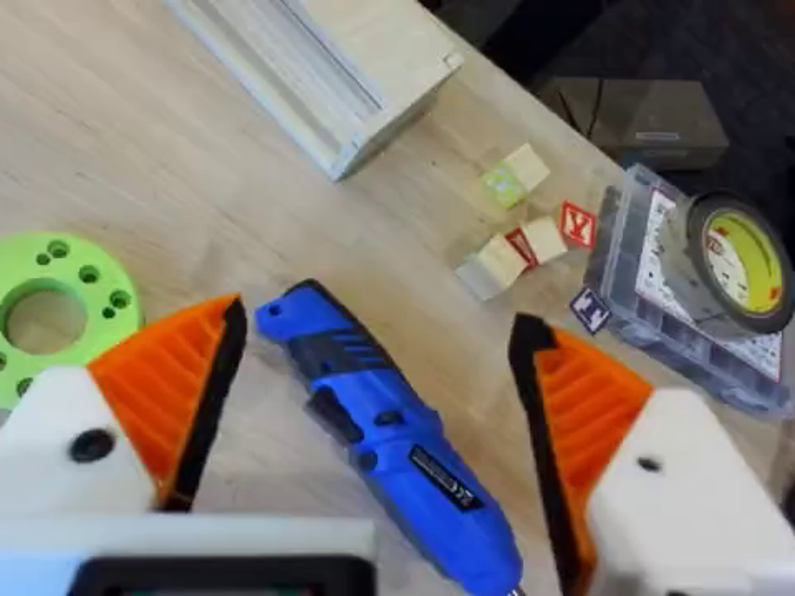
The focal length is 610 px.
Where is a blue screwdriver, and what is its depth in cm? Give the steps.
Pixel: (391, 439)
Edges: (359, 469), (436, 411)
Apparent span = √((436 - 359)² + (469 - 411)²) = 96 px
True span ≈ 5.3 cm
Depth = focal length × true span / apparent span = 610 × 5.3 / 96 = 33.7 cm
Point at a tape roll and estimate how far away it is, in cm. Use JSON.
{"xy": [698, 273], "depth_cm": 42.2}
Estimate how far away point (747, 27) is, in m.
2.421
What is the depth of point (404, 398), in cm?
32.6
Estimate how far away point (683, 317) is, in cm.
44.0
